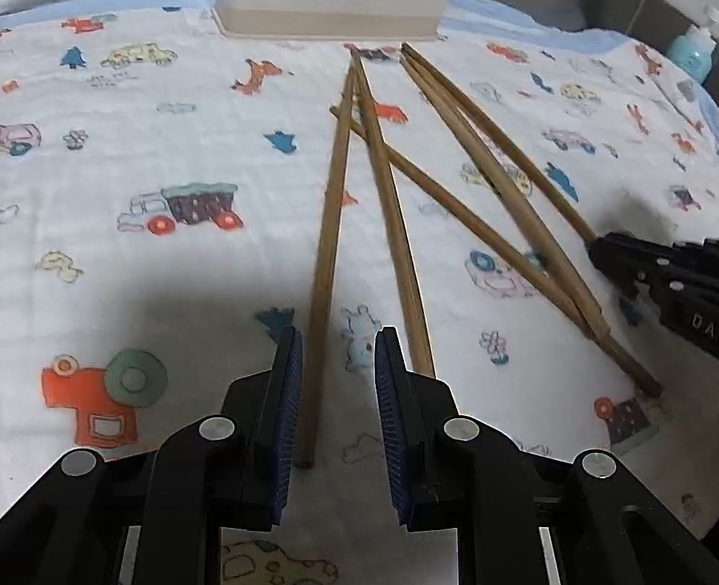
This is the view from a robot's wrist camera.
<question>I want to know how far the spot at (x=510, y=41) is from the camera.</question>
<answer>roughly 41.0 cm</answer>
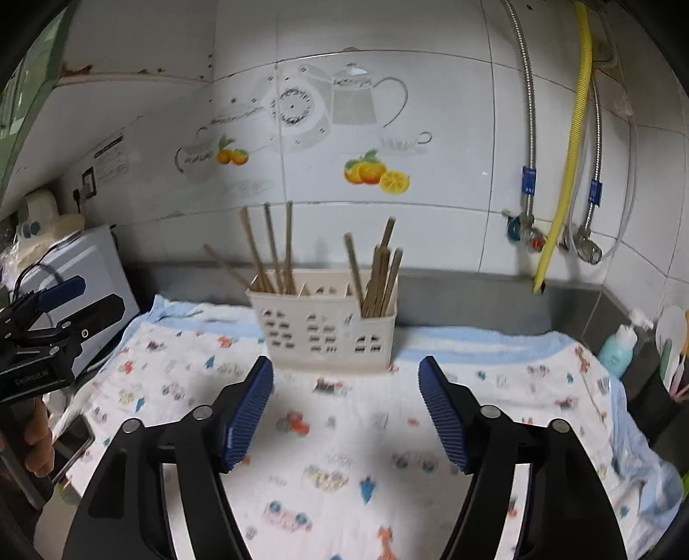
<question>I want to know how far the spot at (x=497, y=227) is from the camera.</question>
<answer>roughly 37.3 cm</answer>
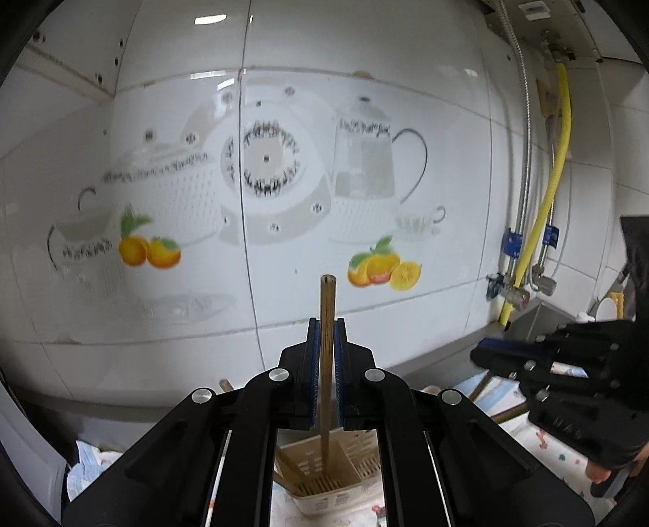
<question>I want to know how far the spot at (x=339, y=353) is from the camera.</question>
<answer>roughly 9.4 cm</answer>
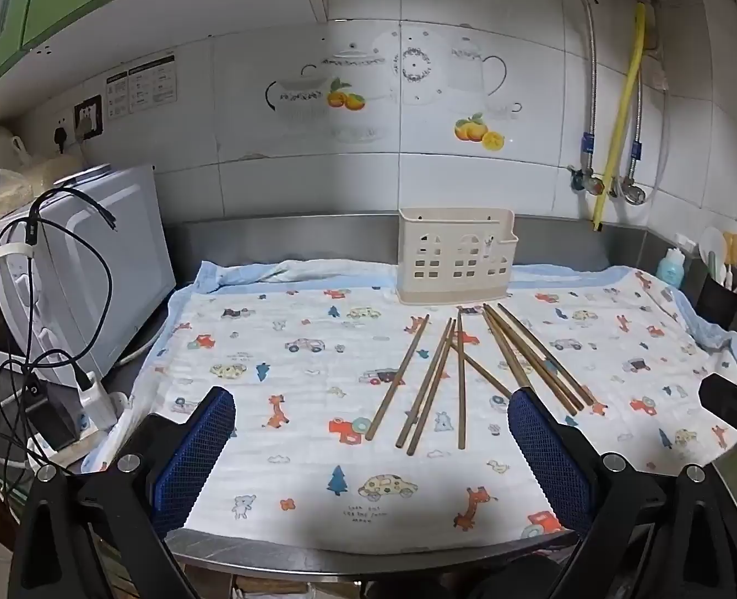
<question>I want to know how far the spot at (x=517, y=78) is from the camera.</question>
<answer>roughly 48.6 cm</answer>
